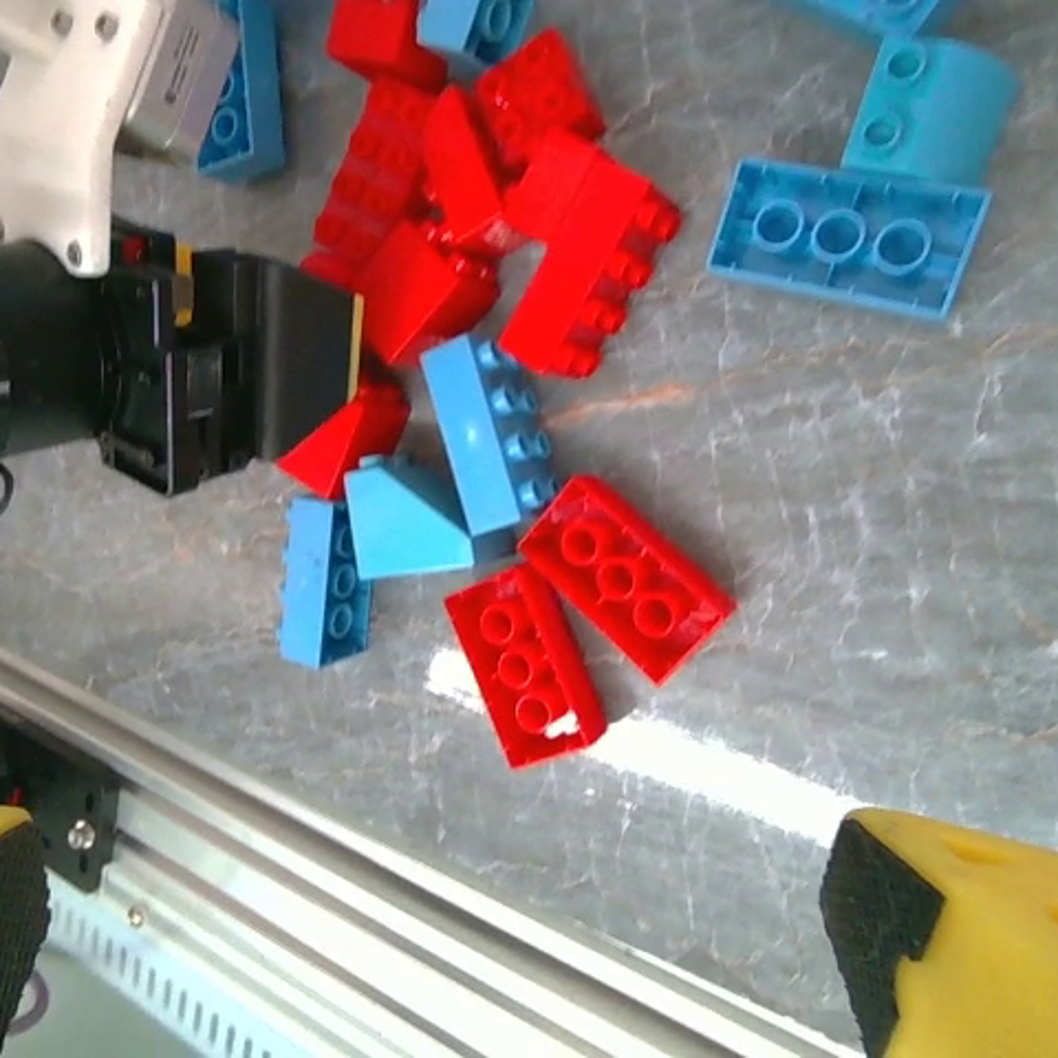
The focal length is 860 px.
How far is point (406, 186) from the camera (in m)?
0.30
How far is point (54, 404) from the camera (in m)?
0.22
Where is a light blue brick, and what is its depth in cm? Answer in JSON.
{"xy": [325, 622], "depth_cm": 32.8}
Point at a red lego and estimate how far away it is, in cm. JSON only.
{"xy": [516, 638], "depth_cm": 29.2}
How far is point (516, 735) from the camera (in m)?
0.30
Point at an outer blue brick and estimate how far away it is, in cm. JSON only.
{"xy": [865, 241], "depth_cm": 23.0}
